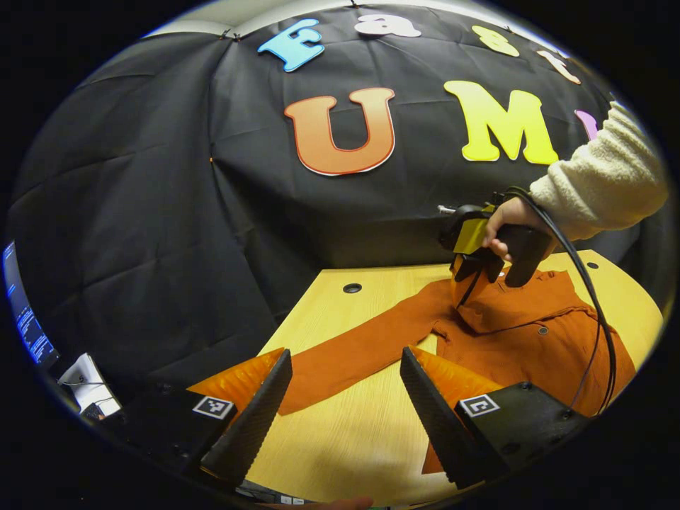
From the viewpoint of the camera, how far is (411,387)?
110 millimetres

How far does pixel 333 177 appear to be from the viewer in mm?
586

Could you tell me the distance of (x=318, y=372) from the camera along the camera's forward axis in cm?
32.7

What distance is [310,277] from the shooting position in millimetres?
791

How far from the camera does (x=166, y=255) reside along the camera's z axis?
516 mm

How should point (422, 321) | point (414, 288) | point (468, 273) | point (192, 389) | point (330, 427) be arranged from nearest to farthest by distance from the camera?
point (192, 389) → point (330, 427) → point (468, 273) → point (422, 321) → point (414, 288)

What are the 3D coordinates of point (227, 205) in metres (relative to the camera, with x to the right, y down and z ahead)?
(-0.354, -0.177, 0.636)

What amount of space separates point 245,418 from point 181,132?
2.563ft

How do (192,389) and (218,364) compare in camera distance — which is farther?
(218,364)

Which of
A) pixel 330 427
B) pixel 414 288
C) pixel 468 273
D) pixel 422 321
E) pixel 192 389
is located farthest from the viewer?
pixel 414 288

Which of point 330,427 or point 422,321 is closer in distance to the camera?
point 330,427

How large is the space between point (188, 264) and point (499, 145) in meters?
0.965

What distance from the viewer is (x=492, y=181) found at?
0.482 metres

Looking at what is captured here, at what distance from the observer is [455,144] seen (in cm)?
47.7

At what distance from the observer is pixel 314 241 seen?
0.712 metres

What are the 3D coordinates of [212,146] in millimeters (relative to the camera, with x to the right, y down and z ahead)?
(-407, -394, 559)

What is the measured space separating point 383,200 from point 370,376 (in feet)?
1.568

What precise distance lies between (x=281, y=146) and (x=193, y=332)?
696 mm

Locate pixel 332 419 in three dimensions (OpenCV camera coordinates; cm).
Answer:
(-1.3, 26.1, 23.7)

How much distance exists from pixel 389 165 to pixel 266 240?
1.510 ft

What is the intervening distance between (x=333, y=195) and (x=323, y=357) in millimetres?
460

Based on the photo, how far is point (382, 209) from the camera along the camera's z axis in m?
0.595

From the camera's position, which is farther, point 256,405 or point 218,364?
point 218,364
